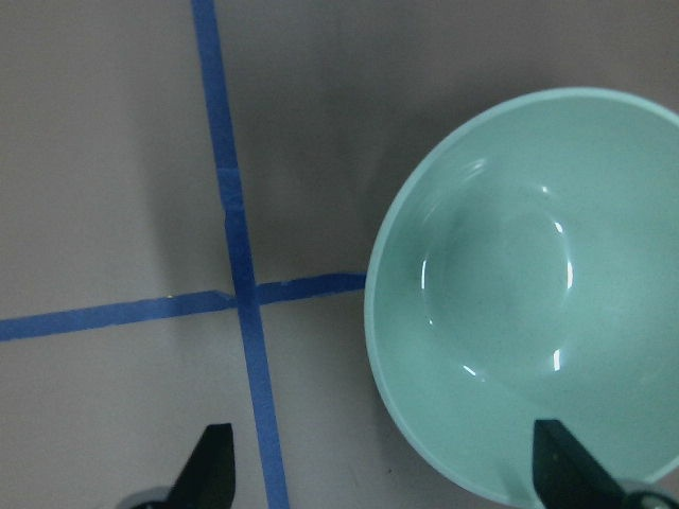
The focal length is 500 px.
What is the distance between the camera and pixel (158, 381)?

Roughly 0.220 m.

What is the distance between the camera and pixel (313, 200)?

Roughly 0.224 m.

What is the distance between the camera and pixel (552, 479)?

Roughly 0.124 m.

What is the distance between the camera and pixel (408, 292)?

Roughly 0.213 m.

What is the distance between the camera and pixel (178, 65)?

Roughly 0.210 m.

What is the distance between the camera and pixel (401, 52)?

Roughly 0.219 m.

